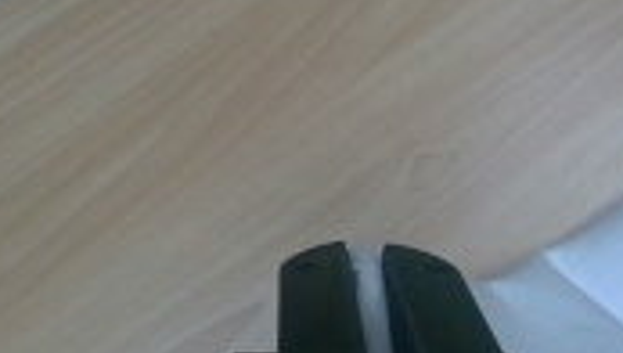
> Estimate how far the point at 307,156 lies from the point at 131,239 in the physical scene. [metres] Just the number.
0.068
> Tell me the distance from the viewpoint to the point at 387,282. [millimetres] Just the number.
100
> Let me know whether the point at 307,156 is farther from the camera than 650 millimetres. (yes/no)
No.
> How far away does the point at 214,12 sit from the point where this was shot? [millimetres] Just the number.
321
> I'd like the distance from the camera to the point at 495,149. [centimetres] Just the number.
26.9
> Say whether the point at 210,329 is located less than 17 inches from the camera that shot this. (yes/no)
Yes.
